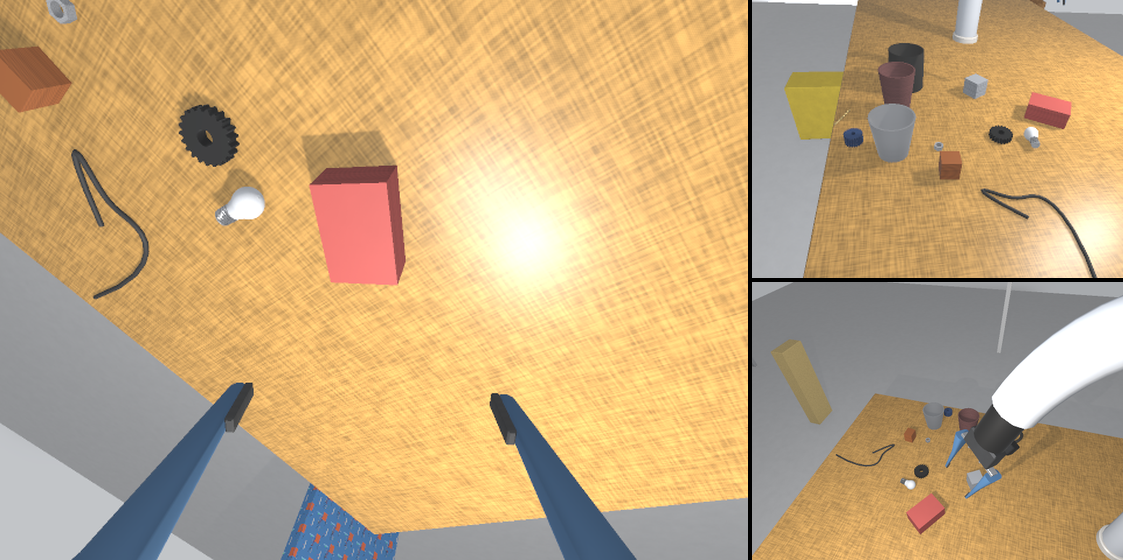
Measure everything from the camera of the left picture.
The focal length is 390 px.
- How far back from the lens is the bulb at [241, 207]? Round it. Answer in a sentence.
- From the look of it, the bulb at [241, 207] is 33 cm from the camera.
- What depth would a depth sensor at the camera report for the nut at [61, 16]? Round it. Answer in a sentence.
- Relative to the camera, the nut at [61, 16] sits at a depth of 30 cm.
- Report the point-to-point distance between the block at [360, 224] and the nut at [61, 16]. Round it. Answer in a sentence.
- As the crow flies, the block at [360, 224] to the nut at [61, 16] is 28 cm.
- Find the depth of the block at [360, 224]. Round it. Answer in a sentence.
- The distance between the lens and the block at [360, 224] is 30 cm.
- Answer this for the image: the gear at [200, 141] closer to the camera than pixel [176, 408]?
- yes
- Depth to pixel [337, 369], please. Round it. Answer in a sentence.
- The camera is separated from pixel [337, 369] by 46 cm.
